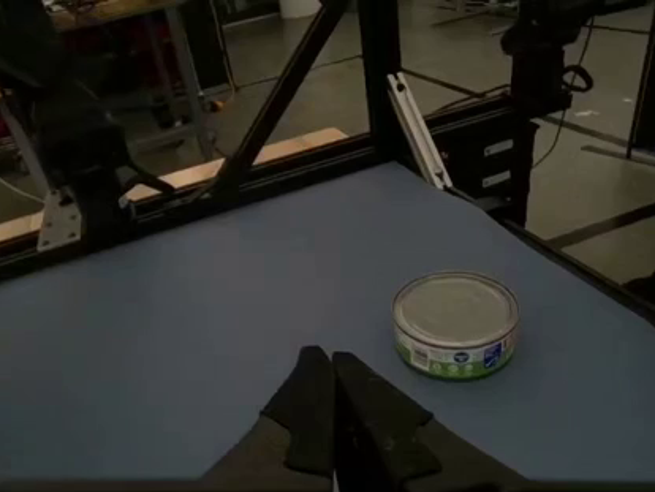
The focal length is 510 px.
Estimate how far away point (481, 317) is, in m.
0.34
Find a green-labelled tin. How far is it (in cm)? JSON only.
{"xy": [456, 307], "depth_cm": 35.6}
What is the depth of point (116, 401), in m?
0.39
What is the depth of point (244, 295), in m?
0.47
